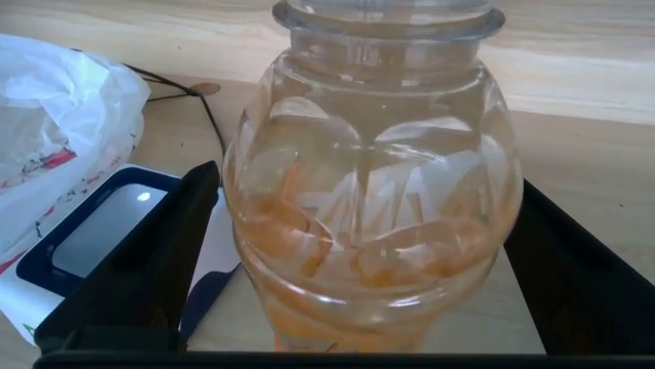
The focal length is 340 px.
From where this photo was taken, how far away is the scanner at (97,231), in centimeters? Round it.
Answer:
roughly 19 cm
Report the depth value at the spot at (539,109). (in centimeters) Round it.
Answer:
roughly 44 cm
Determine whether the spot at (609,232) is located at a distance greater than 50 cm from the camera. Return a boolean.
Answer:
false
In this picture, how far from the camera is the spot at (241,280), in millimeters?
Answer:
roughly 239 mm
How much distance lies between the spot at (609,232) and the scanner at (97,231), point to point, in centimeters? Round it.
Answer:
roughly 38 cm
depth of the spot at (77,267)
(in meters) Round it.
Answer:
roughly 0.18 m
